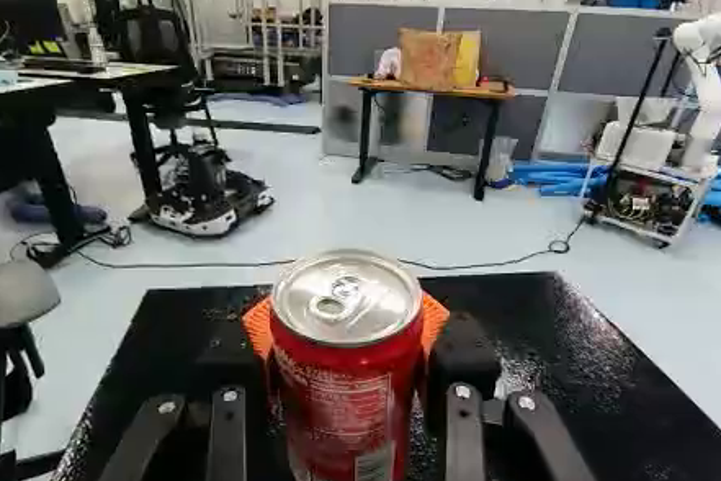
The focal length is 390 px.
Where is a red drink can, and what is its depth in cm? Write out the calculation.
Location: (342, 398)
Edge pixels: (283, 382), (414, 382)
Span in the image = 414 - 283 = 131 px
True span ~ 4.7 cm
Distance from the camera = focal length * true span / span in the image = 390 * 4.7 / 131 = 14.0 cm
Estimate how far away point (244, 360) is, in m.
0.136
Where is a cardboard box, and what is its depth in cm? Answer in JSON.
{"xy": [429, 61], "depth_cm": 226.0}
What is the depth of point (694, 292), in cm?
186.0
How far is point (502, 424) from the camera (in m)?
0.122
